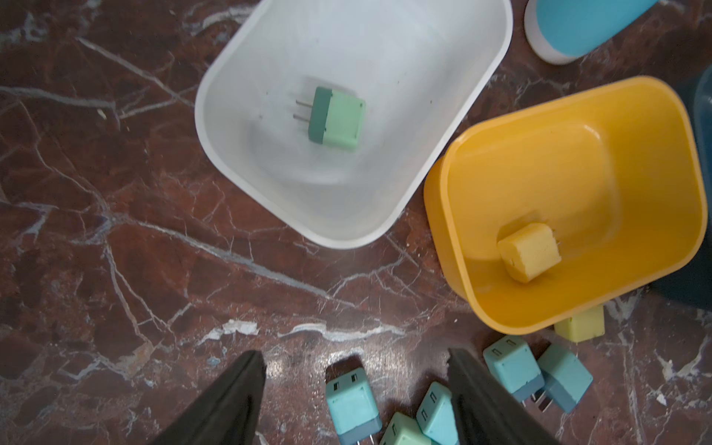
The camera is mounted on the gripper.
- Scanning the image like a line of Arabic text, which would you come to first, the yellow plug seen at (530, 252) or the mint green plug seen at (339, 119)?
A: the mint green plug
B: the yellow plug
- B
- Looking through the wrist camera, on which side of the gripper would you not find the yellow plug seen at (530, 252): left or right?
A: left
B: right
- A
